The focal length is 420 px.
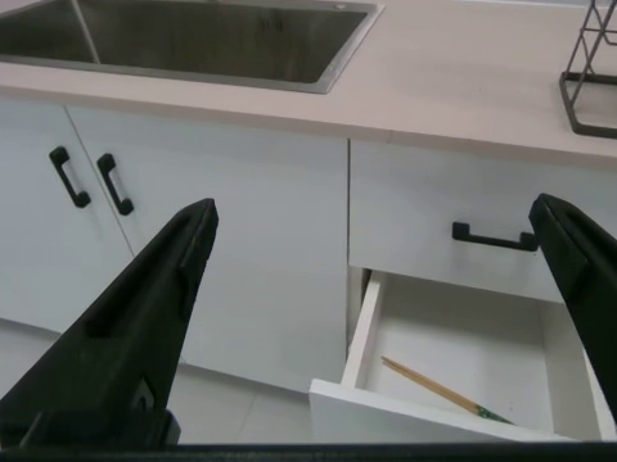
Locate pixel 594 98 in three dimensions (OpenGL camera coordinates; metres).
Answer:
(0.345, 0.161, -0.478)

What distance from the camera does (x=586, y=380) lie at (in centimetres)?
51.7

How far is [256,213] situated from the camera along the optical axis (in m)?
0.602

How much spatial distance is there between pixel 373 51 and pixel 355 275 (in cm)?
33.9

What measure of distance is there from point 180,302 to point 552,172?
0.447 metres

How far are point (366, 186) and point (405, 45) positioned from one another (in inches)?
11.15

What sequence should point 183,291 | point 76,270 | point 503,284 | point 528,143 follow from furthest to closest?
point 76,270 > point 503,284 > point 528,143 > point 183,291

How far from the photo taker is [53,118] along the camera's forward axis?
0.604 meters

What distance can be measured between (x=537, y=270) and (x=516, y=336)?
230 millimetres

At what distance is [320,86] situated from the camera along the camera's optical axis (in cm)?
52.8

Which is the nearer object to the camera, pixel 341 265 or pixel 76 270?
pixel 341 265

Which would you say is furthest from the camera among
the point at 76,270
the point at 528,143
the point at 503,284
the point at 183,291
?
the point at 76,270

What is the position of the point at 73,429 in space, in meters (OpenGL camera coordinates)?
(-0.037, -0.032, -0.070)

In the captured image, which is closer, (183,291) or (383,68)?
(183,291)

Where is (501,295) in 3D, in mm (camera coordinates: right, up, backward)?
(363, -122, -757)

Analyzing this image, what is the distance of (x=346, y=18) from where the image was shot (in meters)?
0.792

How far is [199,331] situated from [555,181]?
68.7 centimetres

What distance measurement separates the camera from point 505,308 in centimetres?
73.8

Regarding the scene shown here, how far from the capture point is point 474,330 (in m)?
0.715

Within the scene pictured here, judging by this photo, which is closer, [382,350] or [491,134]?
[491,134]

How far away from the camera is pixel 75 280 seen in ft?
2.842

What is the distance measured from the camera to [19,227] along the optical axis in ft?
2.630

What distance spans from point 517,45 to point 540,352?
0.506 metres
